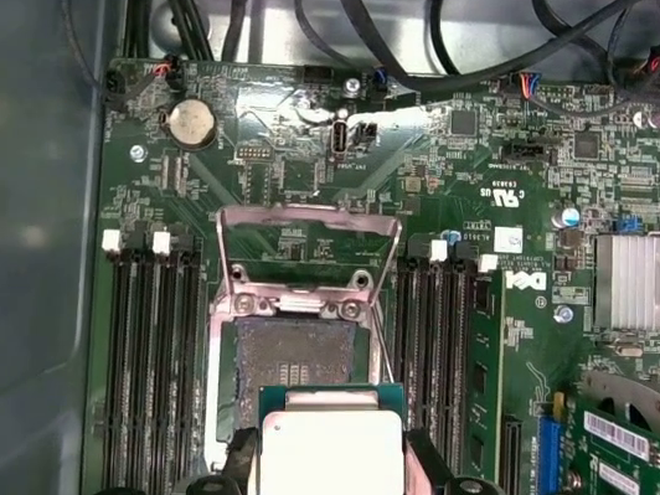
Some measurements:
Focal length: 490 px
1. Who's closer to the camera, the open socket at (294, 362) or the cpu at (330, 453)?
the cpu
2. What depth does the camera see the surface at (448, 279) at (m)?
0.220 m
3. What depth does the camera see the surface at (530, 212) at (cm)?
23.1 cm
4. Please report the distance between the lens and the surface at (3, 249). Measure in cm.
14.7 cm
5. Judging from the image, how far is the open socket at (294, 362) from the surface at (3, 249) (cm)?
12.2 cm
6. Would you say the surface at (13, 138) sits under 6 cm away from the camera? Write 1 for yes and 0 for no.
0
